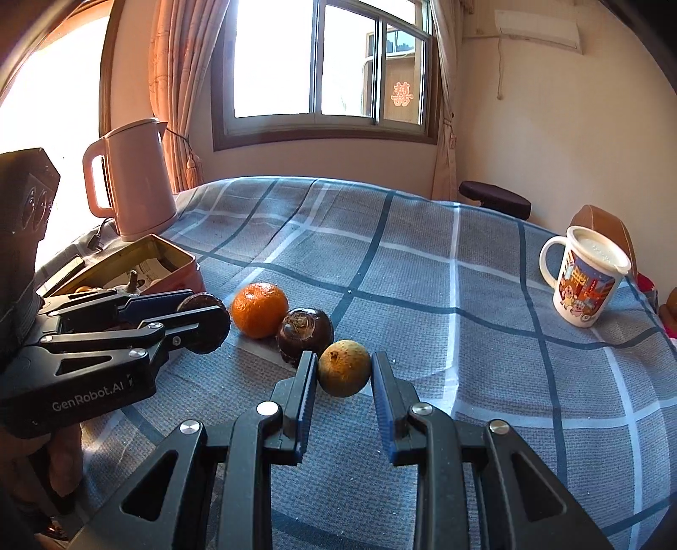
Does sliding the yellow-green round fruit seen at (344, 369) across to the small orange seen at (259, 306) bring it closer to the camera or take it farther from the camera? farther
Is the yellow-green round fruit seen at (344, 369) slimmer than 4 centimetres? yes
